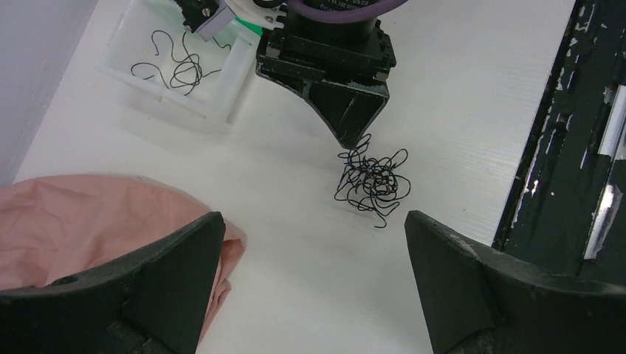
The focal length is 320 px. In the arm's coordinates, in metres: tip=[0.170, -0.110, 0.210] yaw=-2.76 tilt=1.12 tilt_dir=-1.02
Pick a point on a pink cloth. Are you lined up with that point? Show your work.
Pink cloth: at (79, 219)
Spot straight below the gripper: (380, 232)
Offset right in the image ≈ -0.405 m
Offset up in the image ≈ 0.024 m
Image right, in the arm's axes = (cos(yaw), sin(yaw)) = (cos(-2.76), sin(-2.76)) = (-0.928, -0.372)
Image up, in the arm's axes = (-sin(yaw), cos(yaw)) = (0.372, -0.928)
Move = offset right × image right + offset up × image up = -0.405 × (-0.928, -0.372) + 0.024 × (0.372, -0.928) = (0.385, 0.128) m
New position = tip + move = (0.170, -0.110) + (0.385, 0.128) = (0.555, 0.018) m
Distance to move = √(0.385² + 0.128²) = 0.406 m
Lined up (within 0.02 m)? 0.406 ≥ 0.02, so no
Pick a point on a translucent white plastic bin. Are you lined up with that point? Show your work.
Translucent white plastic bin: at (153, 15)
Spot straight below the gripper: (380, 232)
Offset right in the image ≈ -0.282 m
Offset up in the image ≈ 0.295 m
Image right, in the arm's axes = (cos(yaw), sin(yaw)) = (cos(-2.76), sin(-2.76)) = (-0.928, -0.372)
Image up, in the arm's axes = (-sin(yaw), cos(yaw)) = (0.372, -0.928)
Move = offset right × image right + offset up × image up = -0.282 × (-0.928, -0.372) + 0.295 × (0.372, -0.928) = (0.371, -0.169) m
New position = tip + move = (0.170, -0.110) + (0.371, -0.169) = (0.541, -0.279) m
Distance to move = √(0.371² + (-0.169)²) = 0.408 m
Lined up (within 0.02 m)? 0.408 ≥ 0.02, so no
